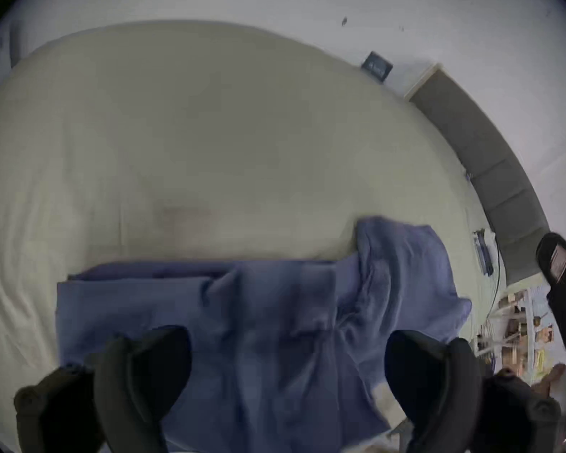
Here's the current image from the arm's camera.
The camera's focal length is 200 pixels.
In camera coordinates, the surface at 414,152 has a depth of 417mm.
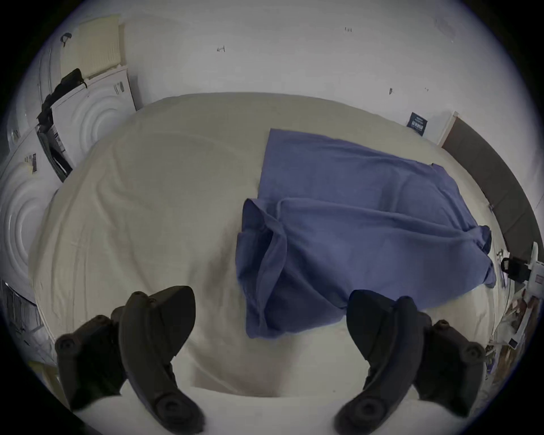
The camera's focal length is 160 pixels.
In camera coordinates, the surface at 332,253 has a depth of 165mm.
